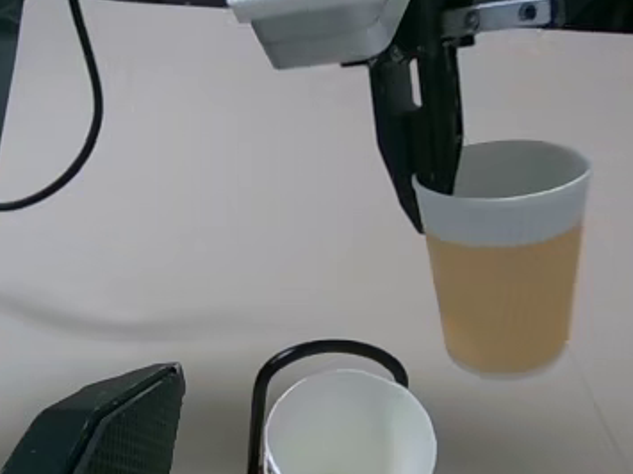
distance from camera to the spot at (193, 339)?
451 millimetres
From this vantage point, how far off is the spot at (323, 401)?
310 millimetres
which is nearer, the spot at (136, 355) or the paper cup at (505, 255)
the paper cup at (505, 255)
